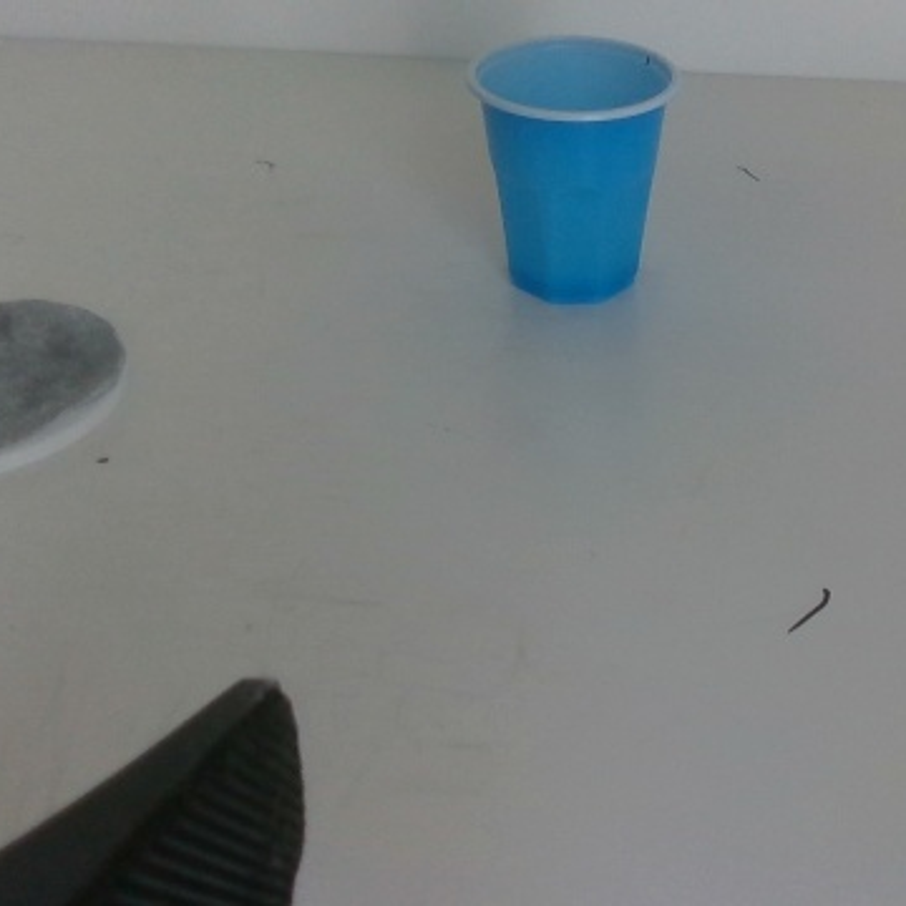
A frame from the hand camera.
I'd like the distance from the camera to the cup located at (572, 91). Reply in plain English.
Depth: 41.8 cm.
Is the cup located at (572, 91) sitting left or right of the fingertips? Reply in plain English.
My answer: left.
Q: Based on the wrist camera image, which vertical direction must the end effector shift to point directly at the cup located at (572, 91)? Reply in plain English.
Go up to aim at the cup located at (572, 91).
